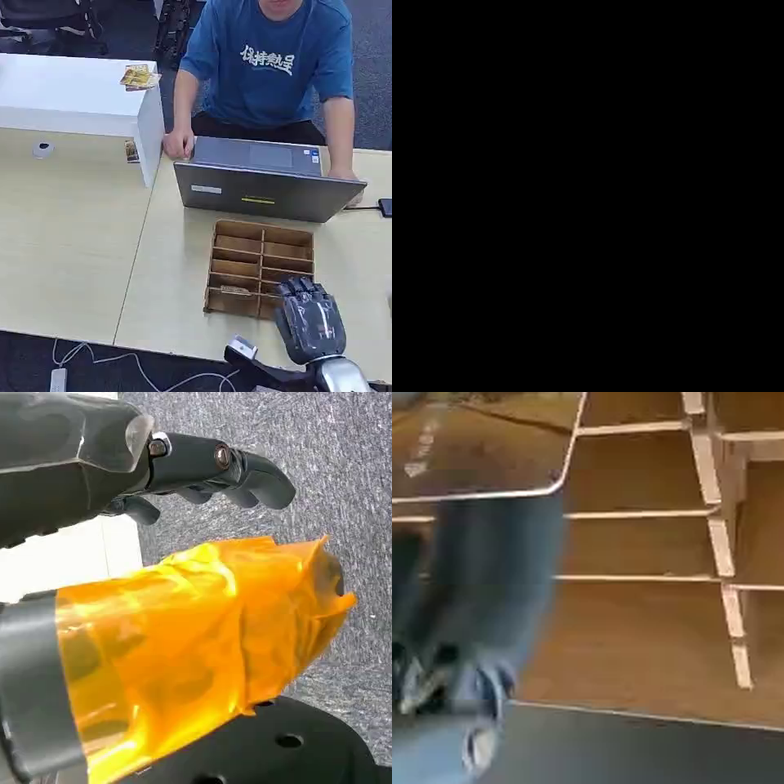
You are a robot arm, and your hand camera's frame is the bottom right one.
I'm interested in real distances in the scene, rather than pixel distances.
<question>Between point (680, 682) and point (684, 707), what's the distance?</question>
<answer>0.3in</answer>
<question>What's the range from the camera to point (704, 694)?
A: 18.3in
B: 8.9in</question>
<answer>B</answer>
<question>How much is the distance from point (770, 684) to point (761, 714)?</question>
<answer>0.3in</answer>
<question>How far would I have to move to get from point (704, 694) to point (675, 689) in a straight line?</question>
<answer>0.3in</answer>
